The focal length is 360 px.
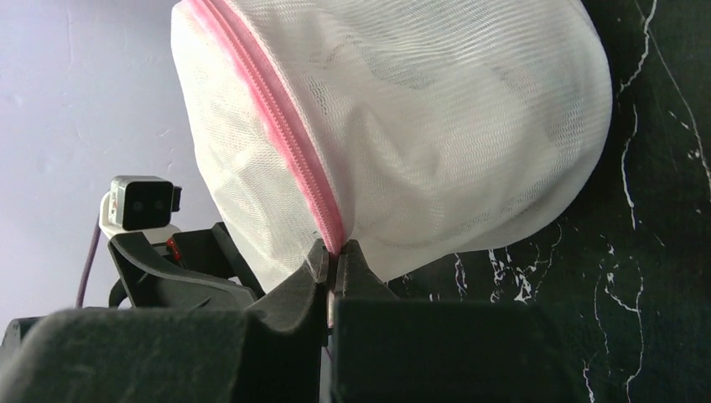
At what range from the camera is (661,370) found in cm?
16.0

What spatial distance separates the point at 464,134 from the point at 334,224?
0.056 meters

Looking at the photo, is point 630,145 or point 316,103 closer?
point 316,103

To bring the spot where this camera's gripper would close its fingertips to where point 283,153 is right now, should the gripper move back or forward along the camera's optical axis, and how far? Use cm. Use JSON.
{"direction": "back", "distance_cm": 4.1}

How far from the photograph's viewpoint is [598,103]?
14.4 cm

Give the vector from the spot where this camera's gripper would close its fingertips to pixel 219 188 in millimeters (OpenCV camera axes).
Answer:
(-51, -25, 8)

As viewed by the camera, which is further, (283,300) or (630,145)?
(630,145)

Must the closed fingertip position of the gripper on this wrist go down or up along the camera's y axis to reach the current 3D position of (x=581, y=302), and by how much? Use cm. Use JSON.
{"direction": "down", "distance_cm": 3.4}

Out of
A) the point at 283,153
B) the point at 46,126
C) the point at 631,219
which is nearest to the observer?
the point at 283,153

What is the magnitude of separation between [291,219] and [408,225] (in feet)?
0.152

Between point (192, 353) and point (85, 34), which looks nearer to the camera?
point (192, 353)

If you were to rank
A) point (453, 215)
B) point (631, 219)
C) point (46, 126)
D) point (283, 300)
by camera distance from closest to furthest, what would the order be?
point (283, 300), point (453, 215), point (631, 219), point (46, 126)

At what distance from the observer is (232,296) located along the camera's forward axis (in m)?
0.217

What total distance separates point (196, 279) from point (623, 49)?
0.256m

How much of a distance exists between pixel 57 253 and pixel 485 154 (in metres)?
0.761

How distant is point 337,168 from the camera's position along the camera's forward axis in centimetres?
11.5

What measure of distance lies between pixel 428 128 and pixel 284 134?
0.051 meters

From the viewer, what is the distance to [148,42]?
2.122ft

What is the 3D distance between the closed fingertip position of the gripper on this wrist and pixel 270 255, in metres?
0.032

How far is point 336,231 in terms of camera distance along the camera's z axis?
0.394 feet

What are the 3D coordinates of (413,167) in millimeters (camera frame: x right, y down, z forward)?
(20, -13, 128)

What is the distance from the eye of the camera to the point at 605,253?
17.5 cm

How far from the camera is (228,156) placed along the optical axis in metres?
0.144

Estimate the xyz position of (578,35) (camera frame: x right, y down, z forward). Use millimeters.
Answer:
(87, -66, 140)

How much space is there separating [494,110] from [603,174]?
0.081 meters

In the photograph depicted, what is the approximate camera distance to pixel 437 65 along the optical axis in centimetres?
12.7

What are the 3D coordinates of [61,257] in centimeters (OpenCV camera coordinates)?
(-51.6, 9.1, 63.0)
